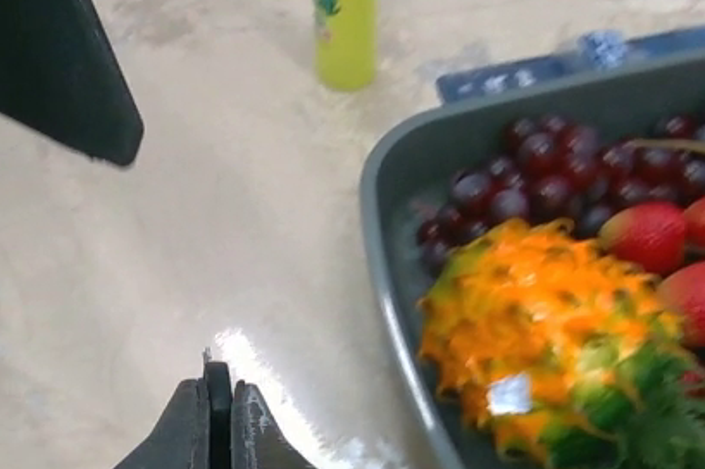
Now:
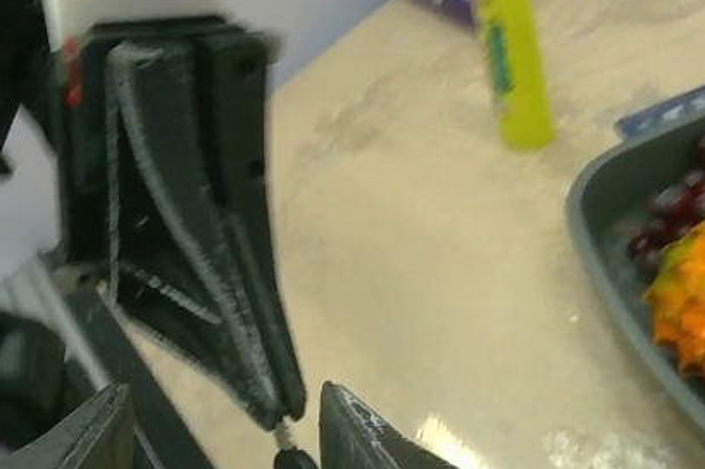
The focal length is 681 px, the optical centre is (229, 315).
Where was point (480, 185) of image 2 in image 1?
[283, 118]
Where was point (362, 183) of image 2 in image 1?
[155, 86]
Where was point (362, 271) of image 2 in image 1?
[132, 196]
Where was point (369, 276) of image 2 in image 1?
[138, 204]
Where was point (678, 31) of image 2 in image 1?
out of view
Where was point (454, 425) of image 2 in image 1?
hidden
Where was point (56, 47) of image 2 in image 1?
out of view
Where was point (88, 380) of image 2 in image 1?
out of view
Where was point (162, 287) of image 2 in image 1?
out of view
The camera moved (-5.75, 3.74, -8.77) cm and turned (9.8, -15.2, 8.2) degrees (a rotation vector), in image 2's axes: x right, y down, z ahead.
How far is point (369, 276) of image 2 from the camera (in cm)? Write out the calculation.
Match in image 1: (138, 204)
Lens distortion: small
Without the rotation = (138, 204) rotated by (-9.8, 15.2, -8.2) degrees = (313, 323)
Shift in x = 313 - 369 = -56 px
Pixels from centre = 313 - 229 = 84 px
Depth = (focal length × move right - pixels from centre × move ahead) / shift = (681 × (-5.75) - 84 × (-8.77)) / (-56) = (-3915.75 - (-736.68)) / (-56) = -3179.07 / (-56) = 56.8 cm
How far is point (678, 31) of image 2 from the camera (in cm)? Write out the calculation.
Match in image 1: out of view, so can't triangulate
Depth by eye ≈ 56.4 cm
